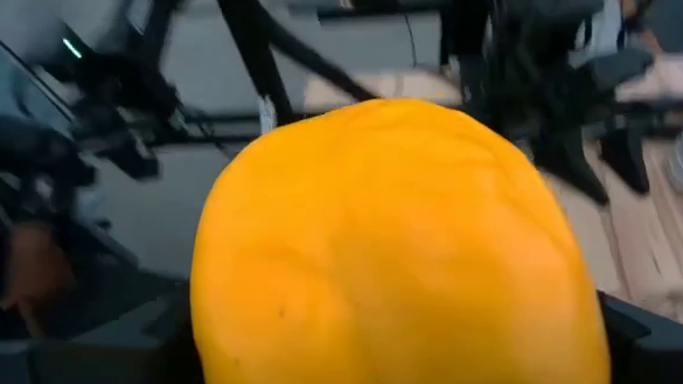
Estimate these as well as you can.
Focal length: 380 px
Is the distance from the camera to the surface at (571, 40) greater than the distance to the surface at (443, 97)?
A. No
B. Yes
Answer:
A
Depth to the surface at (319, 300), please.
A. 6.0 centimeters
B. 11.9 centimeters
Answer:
A
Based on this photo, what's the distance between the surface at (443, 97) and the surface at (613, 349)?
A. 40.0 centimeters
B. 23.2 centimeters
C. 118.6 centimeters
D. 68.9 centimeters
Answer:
D
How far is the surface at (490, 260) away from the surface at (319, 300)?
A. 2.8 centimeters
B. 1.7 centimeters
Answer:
A
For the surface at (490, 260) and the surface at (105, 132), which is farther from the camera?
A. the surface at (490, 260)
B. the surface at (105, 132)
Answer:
B
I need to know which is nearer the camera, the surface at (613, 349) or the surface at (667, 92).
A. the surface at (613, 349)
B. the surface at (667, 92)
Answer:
A
